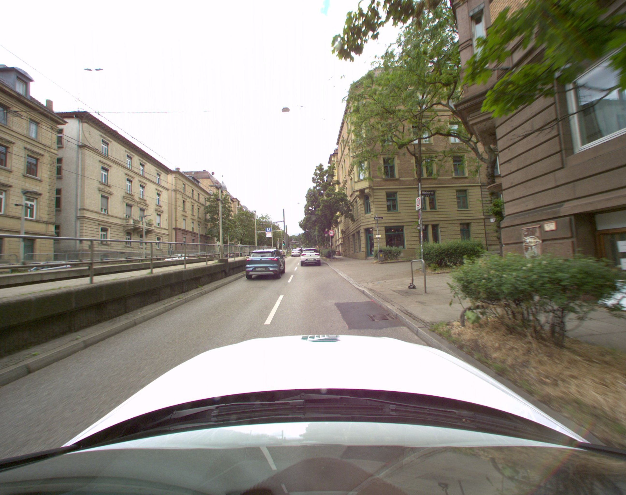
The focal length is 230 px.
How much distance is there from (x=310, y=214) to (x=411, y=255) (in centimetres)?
1154

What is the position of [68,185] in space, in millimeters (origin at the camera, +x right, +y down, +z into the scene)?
(-25969, -6231, 24458)

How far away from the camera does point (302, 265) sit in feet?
66.1

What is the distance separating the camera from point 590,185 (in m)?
4.66

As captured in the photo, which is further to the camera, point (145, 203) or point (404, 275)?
point (145, 203)

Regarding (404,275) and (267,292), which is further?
(404,275)

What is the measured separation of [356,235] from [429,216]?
7.70 metres

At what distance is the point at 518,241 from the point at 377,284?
430 cm

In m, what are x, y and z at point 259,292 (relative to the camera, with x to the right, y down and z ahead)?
(-2.09, 1.65, 8.52)

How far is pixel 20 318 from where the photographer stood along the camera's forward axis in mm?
3314

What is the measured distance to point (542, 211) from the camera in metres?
5.53

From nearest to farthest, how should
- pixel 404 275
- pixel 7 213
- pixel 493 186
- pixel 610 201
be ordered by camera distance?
pixel 610 201 < pixel 493 186 < pixel 404 275 < pixel 7 213

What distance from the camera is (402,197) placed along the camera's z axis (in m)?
23.2

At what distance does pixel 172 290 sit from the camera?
23.4 feet

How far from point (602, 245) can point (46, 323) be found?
1026 cm

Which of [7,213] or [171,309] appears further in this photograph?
[7,213]

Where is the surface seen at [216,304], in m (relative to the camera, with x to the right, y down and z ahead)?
(-2.82, 1.62, 6.57)

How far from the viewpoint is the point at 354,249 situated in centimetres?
2875

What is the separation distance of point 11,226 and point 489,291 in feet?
99.2

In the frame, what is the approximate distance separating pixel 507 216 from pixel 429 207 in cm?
1773

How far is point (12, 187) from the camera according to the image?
18409 millimetres

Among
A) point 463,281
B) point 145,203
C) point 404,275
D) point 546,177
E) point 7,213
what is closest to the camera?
point 463,281

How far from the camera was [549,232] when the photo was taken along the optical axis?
539 cm
